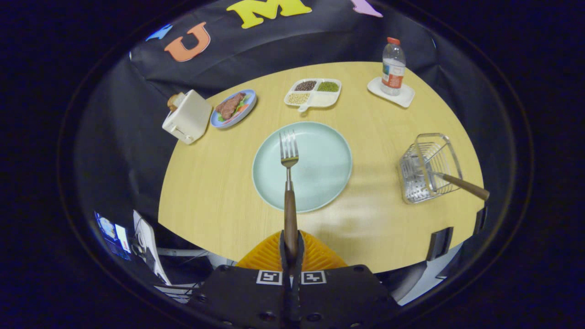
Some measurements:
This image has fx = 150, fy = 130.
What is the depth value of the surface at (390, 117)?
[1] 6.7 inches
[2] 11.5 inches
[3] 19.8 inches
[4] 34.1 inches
2
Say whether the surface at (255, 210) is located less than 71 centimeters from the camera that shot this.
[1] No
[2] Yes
2
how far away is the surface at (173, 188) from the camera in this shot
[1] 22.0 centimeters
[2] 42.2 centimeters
2
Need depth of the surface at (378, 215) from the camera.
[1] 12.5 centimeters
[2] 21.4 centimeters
2
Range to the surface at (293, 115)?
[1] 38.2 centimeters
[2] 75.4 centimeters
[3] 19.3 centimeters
1
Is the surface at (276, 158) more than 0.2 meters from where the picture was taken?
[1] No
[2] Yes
2
